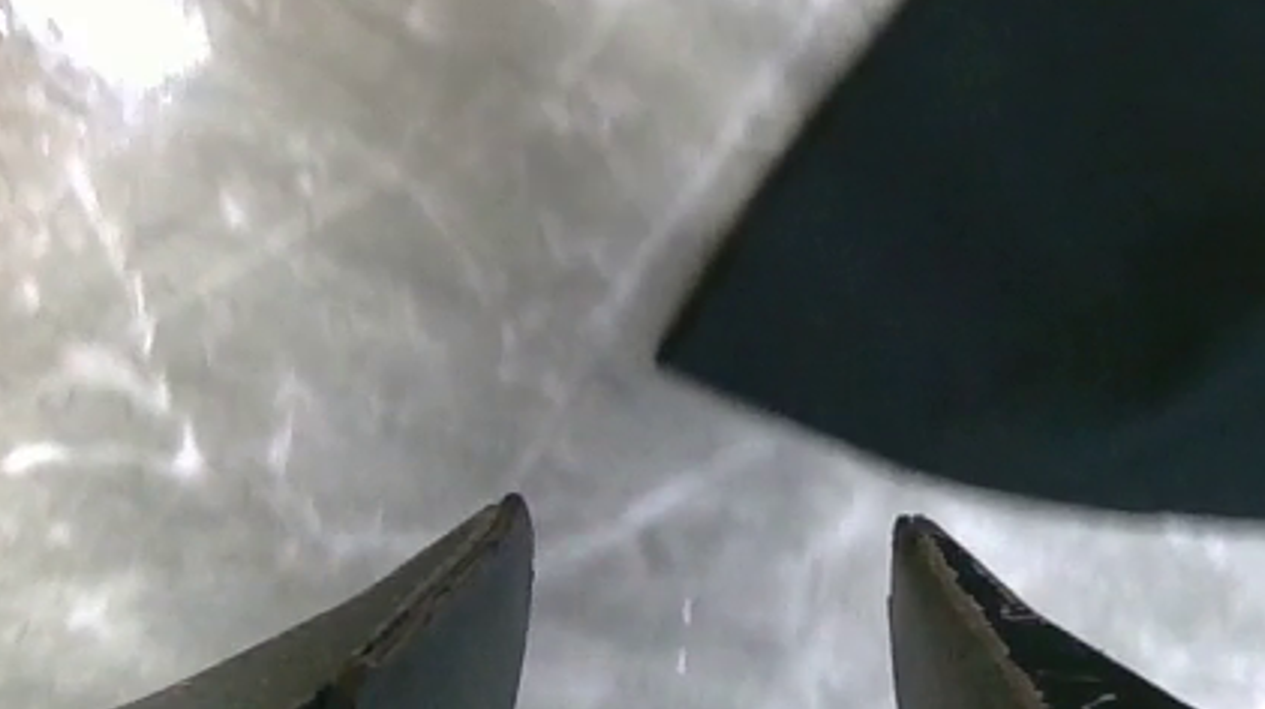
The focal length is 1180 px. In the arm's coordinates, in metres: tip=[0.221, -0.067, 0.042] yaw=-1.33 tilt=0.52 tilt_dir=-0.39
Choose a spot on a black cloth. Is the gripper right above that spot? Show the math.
Black cloth: pixel (1263, 178)
Where the gripper would land: (646, 418)
Gap right in the picture: about 0.096 m
Gap up in the picture: about 0.033 m
Picture right, in the arm's axes = (cos(yaw), sin(yaw)) = (cos(-1.33), sin(-1.33)) = (0.238, -0.971)
Picture up, in the arm's axes = (-sin(yaw), cos(yaw)) = (0.971, 0.238)
Move = gap right * picture right + gap up * picture up = 0.096 * (0.238, -0.971) + 0.033 * (0.971, 0.238) = (0.055, -0.085) m
Goal = tip + move = (0.221, -0.067) + (0.055, -0.085) = (0.276, -0.152) m
Distance to move = sqrt(0.055^2 + (-0.085)^2) = 0.101 m
Lined up (within 0.02 m)? 0.101 >= 0.02, so no
